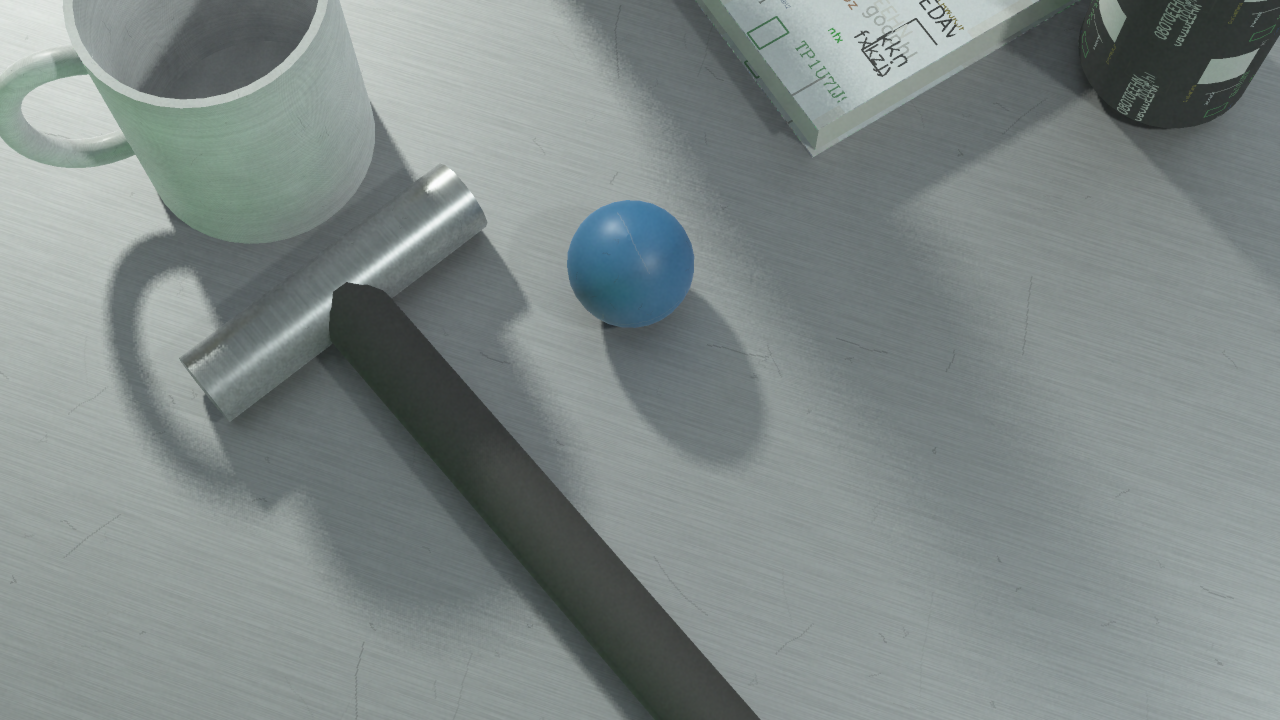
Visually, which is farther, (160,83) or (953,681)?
(160,83)

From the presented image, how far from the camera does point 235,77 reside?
0.652 meters

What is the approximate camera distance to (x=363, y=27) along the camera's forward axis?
2.179 ft

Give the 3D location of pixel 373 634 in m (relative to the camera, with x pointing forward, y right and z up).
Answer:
(0.584, -0.086, -0.089)

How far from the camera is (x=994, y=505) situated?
598 mm

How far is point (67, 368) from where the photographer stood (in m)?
0.617

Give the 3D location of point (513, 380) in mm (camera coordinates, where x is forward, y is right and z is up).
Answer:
(615, -43, -7)

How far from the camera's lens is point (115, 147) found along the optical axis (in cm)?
61.7

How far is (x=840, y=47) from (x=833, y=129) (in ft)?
0.094

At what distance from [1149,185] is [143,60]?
35.5cm

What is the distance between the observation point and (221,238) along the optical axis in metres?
0.633

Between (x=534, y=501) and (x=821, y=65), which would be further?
(x=821, y=65)

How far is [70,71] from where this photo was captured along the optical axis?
0.565m

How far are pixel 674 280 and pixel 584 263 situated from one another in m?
0.030

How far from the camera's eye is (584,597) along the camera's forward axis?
1.849 feet

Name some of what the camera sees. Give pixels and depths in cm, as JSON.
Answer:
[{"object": "ball", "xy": [630, 263], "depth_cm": 58.5}, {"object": "hammer", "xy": [457, 431], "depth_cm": 58.2}]

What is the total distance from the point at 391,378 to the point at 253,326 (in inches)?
1.93
